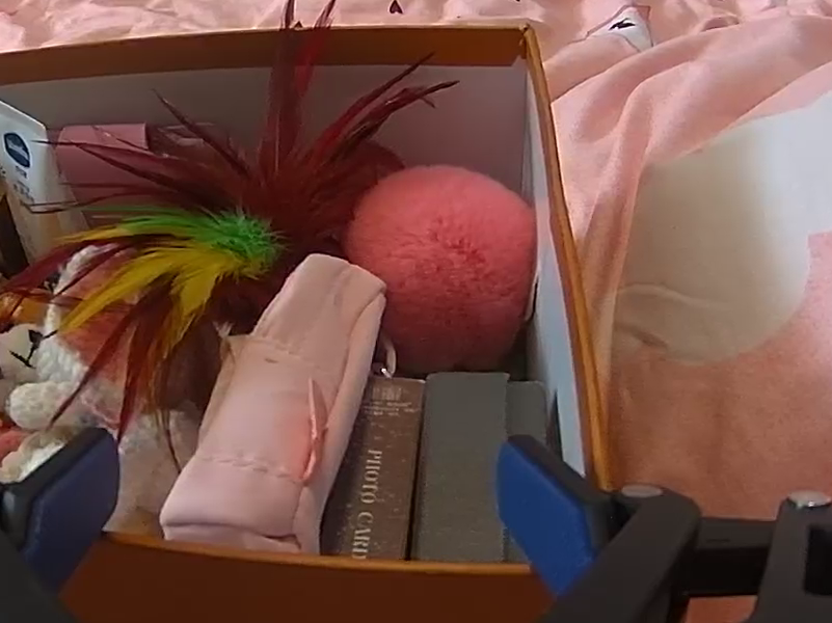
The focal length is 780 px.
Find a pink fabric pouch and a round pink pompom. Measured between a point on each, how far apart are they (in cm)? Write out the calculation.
Pink fabric pouch: at (284, 408), depth ≈ 19.4 cm
Round pink pompom: at (445, 258), depth ≈ 26.2 cm
Gap in the image plane ≈ 6.5 cm
Depth gap = 26.2 - 19.4 = 6.8 cm
Straight-line distance = √(gap in the image plane² + depth gap²) = √(6.5² + 6.8²) = 9.4 cm
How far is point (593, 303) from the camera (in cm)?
29.9
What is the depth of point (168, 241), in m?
0.25
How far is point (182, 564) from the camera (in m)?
0.14
